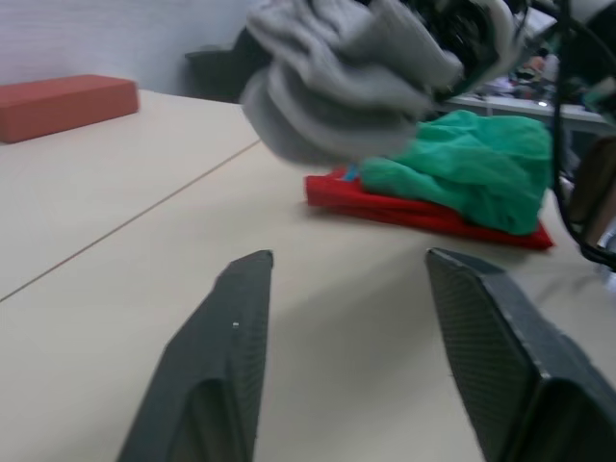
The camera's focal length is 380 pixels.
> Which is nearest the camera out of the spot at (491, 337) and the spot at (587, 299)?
The spot at (491, 337)
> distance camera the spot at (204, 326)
~0.063 meters
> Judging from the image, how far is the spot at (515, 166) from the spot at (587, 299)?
~0.121 meters
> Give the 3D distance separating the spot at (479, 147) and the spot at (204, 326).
~0.350 meters
